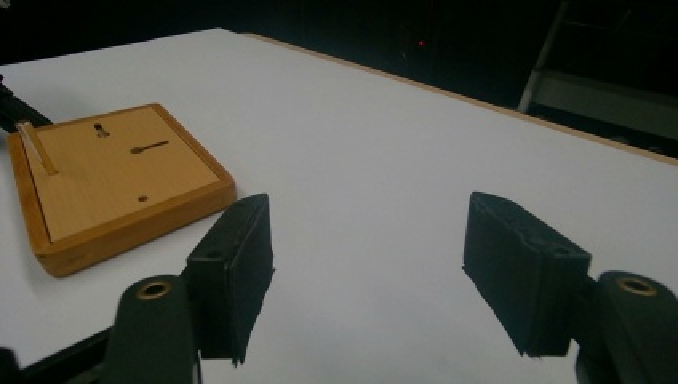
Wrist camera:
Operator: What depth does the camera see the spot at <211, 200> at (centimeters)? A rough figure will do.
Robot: approx. 25 centimeters
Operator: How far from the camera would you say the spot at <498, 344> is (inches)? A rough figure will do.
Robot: approx. 7 inches
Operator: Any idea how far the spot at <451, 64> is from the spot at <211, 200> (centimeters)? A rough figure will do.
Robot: approx. 180 centimeters
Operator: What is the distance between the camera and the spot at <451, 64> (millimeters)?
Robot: approx. 1784 millimeters
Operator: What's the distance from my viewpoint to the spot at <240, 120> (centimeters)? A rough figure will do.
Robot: approx. 37 centimeters
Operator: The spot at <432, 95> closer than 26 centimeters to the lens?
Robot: no
